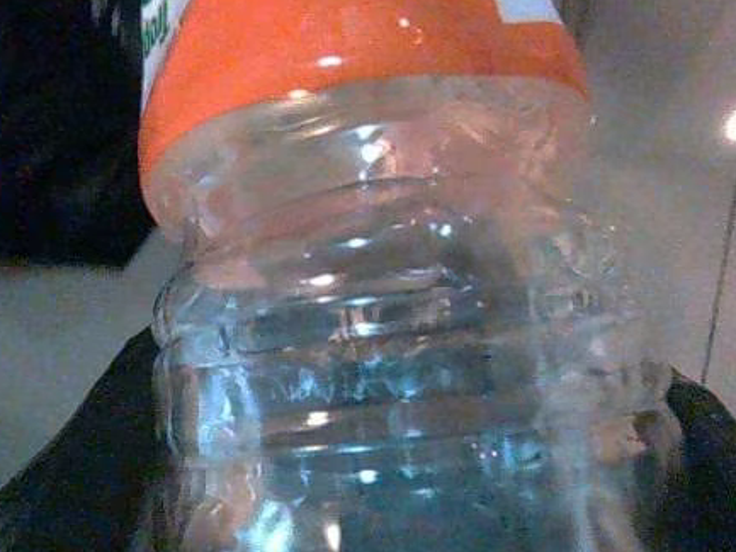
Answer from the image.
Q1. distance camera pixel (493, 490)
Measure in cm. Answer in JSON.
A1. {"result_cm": 6.2}

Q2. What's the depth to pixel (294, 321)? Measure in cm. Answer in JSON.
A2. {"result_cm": 6.5}

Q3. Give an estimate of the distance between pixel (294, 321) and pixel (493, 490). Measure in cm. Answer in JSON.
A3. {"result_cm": 2.4}

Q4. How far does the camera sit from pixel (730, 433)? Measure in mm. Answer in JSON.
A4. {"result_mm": 73}

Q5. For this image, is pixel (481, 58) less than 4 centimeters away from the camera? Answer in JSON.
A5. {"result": false}

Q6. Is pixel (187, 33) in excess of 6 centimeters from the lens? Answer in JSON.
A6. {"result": true}

